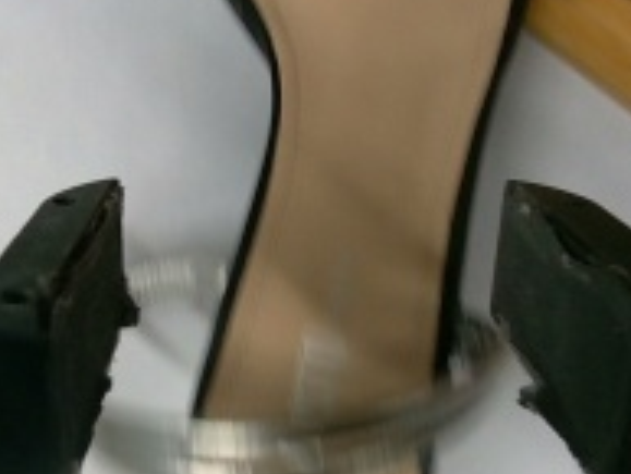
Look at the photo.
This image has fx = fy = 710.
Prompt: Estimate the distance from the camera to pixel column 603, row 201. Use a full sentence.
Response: Pixel column 603, row 201 has a depth from the camera of 0.205m.

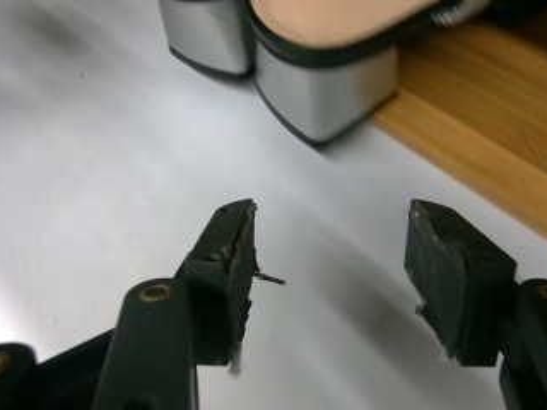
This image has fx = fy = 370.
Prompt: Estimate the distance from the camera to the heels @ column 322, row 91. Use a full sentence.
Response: The heels @ column 322, row 91 have a depth from the camera of 0.138m.

